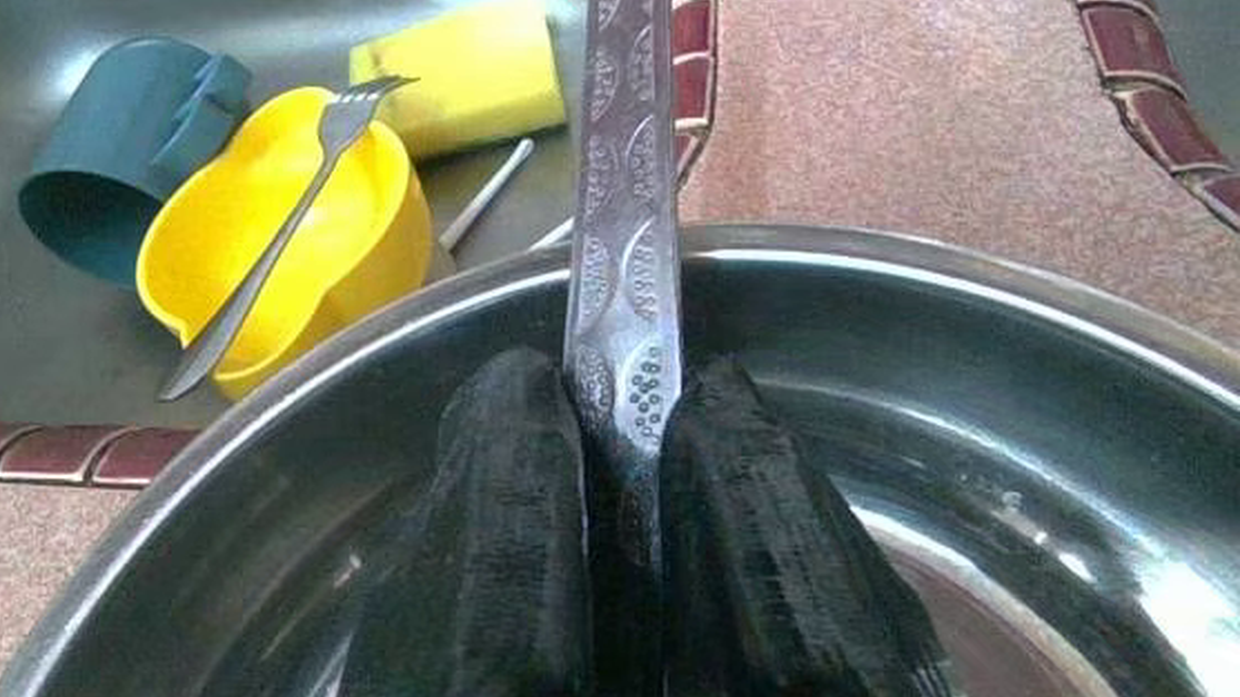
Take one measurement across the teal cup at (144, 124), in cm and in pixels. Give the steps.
Actual size ~ 10.9 cm
Endpoints: (58, 254), (197, 47)
Apparent size = sqrt((197 - 58)**2 + (254 - 47)**2) = 249 px
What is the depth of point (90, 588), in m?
0.115
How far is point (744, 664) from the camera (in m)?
0.060
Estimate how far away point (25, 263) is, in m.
0.424
